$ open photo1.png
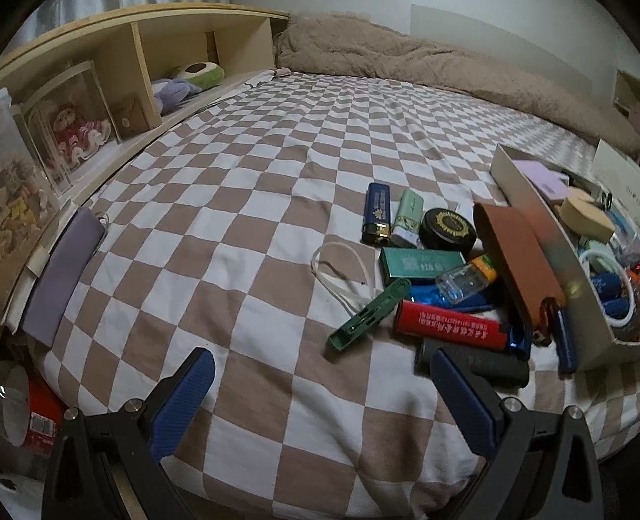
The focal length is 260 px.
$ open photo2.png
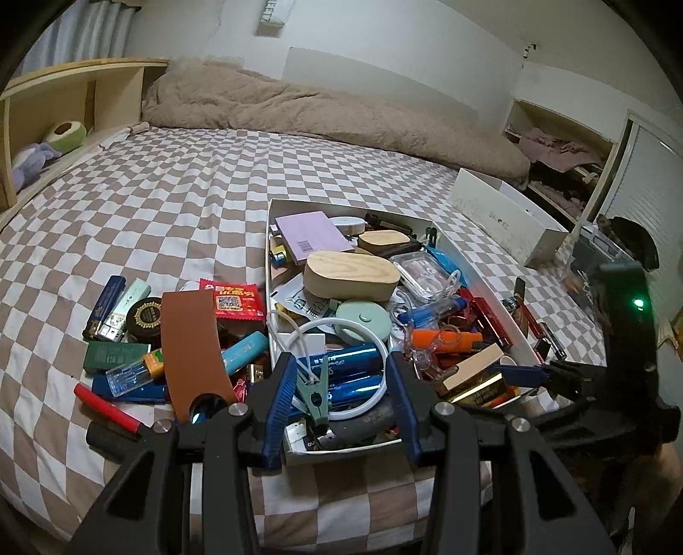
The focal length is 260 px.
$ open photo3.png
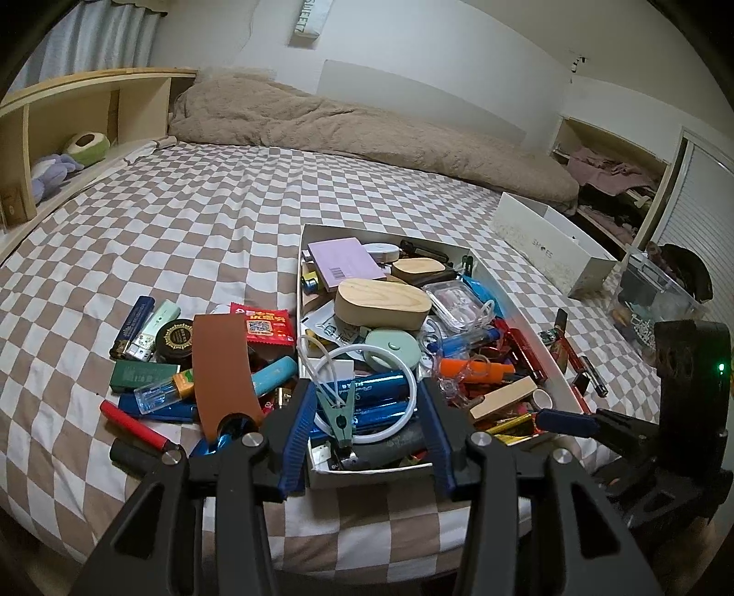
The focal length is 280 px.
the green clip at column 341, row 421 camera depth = 18 centimetres.
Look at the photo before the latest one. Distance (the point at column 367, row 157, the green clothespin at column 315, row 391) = 84 centimetres.
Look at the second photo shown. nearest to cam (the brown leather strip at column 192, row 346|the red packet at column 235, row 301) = The brown leather strip.
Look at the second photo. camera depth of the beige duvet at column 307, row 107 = 85 centimetres.
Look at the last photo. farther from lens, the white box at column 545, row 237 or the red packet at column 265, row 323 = The white box.
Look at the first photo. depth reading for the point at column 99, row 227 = 20 centimetres.
